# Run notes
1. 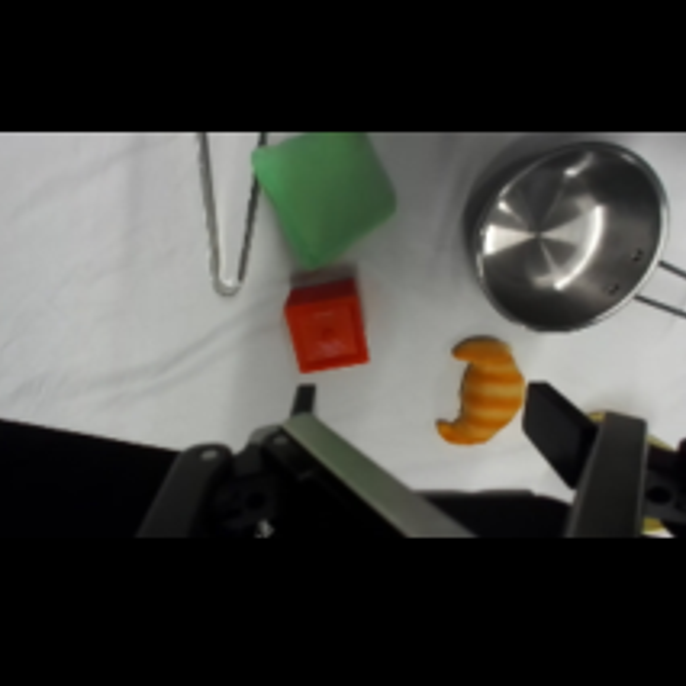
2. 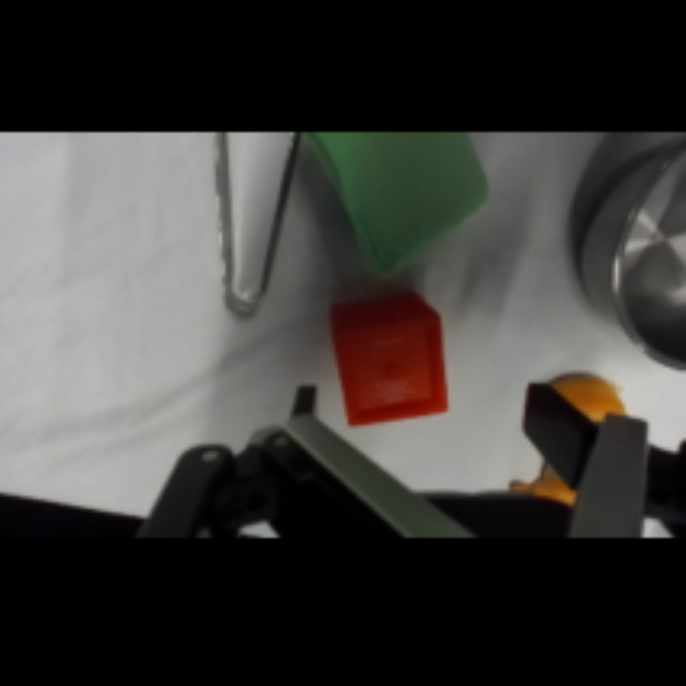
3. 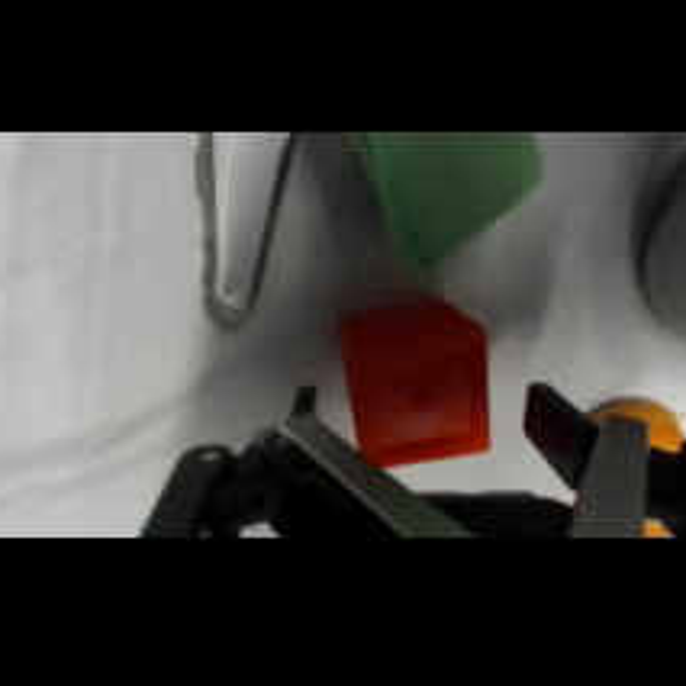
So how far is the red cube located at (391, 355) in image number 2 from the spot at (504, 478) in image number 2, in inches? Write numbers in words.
Six inches.
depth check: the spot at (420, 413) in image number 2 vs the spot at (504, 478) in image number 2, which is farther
The spot at (504, 478) in image number 2.
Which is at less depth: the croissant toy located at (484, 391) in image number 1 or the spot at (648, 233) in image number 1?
The spot at (648, 233) in image number 1.
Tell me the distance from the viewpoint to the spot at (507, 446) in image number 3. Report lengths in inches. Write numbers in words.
Nine inches.
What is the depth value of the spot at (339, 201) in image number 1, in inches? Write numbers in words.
Ten inches.
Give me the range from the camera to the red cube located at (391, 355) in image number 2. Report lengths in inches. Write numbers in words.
Eight inches.
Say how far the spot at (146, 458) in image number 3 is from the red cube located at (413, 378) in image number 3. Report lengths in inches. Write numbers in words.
Six inches.
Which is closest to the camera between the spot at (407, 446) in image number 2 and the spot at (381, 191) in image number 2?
The spot at (381, 191) in image number 2.
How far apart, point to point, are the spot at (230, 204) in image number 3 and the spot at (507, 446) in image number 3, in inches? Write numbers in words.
Eight inches.
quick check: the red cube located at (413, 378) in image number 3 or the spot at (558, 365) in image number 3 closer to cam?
The red cube located at (413, 378) in image number 3.
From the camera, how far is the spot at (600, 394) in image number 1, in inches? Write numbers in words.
Fifteen inches.
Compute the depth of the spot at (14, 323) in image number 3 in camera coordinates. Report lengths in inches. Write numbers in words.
Seven inches.
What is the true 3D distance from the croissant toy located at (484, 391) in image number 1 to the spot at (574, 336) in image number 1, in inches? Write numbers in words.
Four inches.
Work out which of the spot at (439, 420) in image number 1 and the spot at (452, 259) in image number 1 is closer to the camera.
The spot at (452, 259) in image number 1.
